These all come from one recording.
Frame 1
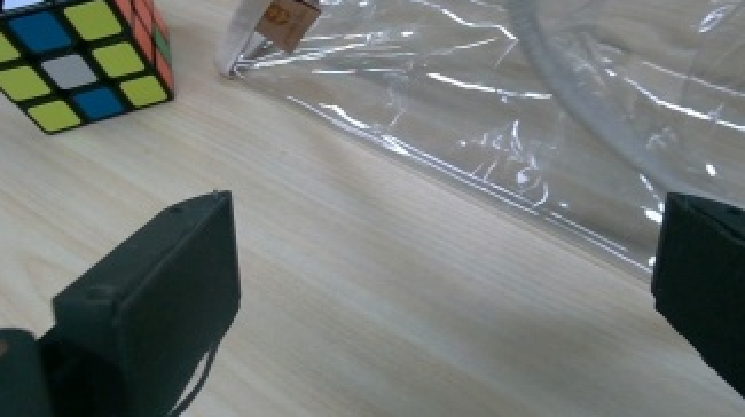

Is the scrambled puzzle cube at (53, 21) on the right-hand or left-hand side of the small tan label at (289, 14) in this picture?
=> left
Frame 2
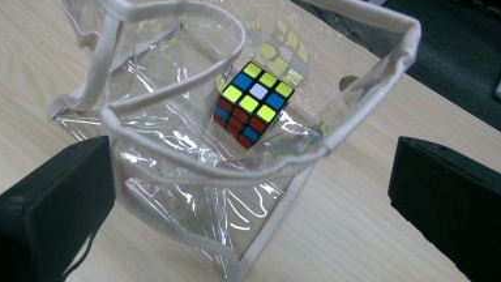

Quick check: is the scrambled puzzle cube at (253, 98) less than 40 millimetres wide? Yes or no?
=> no
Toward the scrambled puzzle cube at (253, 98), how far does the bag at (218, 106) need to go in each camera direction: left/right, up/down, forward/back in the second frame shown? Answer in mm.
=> 34 right, 6 up, 20 back
